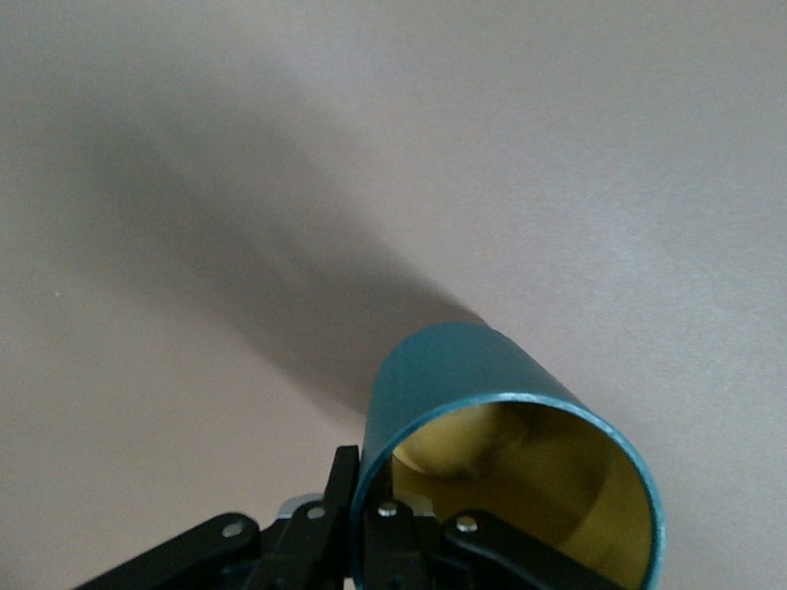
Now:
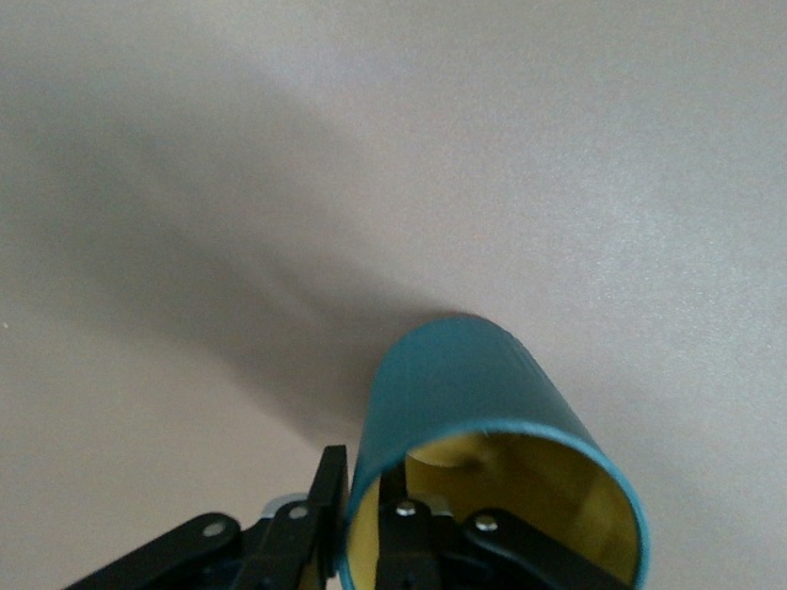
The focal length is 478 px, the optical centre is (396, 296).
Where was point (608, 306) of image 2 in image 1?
[600, 330]
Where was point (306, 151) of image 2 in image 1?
[345, 165]
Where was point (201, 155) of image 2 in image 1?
[250, 158]
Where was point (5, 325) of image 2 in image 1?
[56, 291]
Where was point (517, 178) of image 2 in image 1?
[529, 207]
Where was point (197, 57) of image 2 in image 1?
[257, 72]
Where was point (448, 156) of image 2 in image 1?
[470, 182]
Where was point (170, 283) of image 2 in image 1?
[209, 269]
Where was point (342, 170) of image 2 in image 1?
[374, 184]
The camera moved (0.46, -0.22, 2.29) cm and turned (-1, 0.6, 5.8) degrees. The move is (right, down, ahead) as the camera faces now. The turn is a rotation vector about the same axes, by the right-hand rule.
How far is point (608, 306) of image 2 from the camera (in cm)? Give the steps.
Match in image 1: (600, 330)
Lens distortion: small
Without the rotation = (600, 330) rotated by (1, -0.6, -5.8) degrees = (596, 301)
Parallax in x = 596 - 608 = -12 px
Pixels from centre = 596 - 396 = 200 px
Depth = (focal length * move right - pixels from centre * move ahead) / parallax = (478 * 0.46 - 200 * 2.29) / (-12) = (219.88 - 458) / (-12) = -238.12 / (-12) = 19.8 cm
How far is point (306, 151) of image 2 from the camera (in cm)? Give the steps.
Match in image 1: (345, 165)
Lens distortion: small
Without the rotation = (345, 165) rotated by (1, -0.6, -5.8) degrees = (326, 162)
Parallax in x = 326 - 306 = 20 px
Pixels from centre = 326 - 396 = -70 px
Depth = (focal length * move right - pixels from centre * move ahead) / parallax = (478 * 0.46 - (-70) * 2.29) / 20 = (219.88 - (-160.3)) / 20 = 380.18 / 20 = 19.0 cm
